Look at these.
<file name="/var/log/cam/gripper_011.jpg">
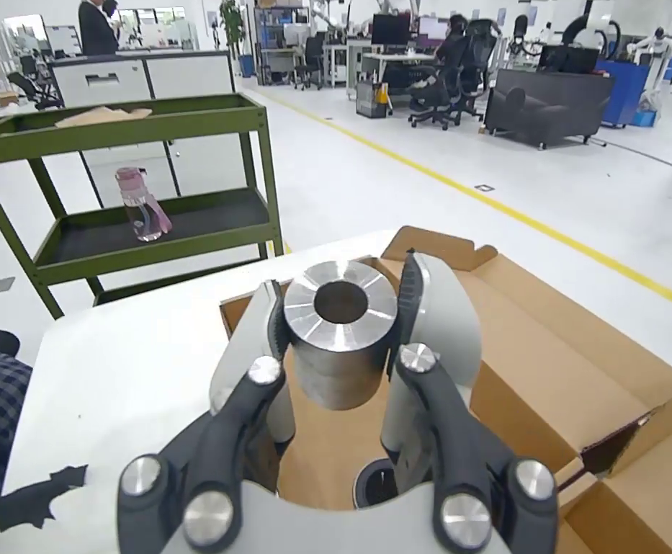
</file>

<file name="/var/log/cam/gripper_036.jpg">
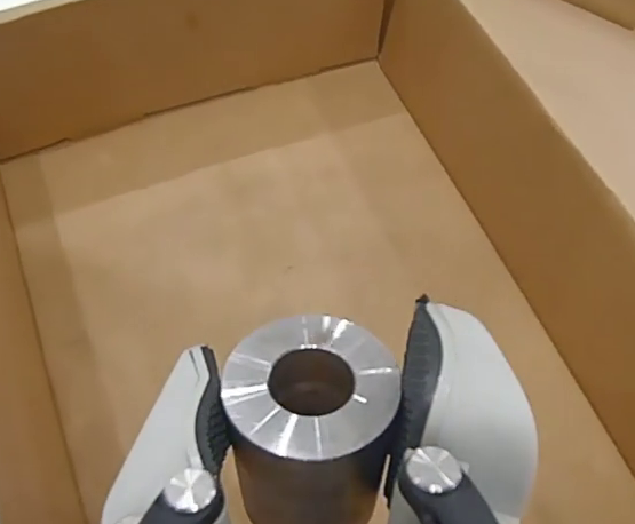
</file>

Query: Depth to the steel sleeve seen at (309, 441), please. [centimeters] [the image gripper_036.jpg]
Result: 10.3 cm
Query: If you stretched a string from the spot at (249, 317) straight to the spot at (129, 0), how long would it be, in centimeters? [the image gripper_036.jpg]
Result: 13.7 cm
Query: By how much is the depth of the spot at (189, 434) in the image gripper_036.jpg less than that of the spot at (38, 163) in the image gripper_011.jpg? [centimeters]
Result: 92.6 cm
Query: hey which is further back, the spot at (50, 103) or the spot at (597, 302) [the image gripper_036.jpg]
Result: The spot at (50, 103)
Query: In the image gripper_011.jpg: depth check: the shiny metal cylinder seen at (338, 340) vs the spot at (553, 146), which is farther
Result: The spot at (553, 146)
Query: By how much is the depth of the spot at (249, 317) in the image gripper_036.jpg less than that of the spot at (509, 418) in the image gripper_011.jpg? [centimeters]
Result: 6.6 cm
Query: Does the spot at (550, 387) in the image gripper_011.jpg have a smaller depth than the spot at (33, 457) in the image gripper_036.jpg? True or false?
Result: False
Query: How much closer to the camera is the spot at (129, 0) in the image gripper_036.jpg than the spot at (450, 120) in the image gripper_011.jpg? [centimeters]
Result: 336.3 cm
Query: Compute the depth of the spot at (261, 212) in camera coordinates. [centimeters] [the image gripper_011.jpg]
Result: 114.9 cm
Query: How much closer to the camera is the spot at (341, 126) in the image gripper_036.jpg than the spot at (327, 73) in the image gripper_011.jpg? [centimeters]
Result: 472.2 cm
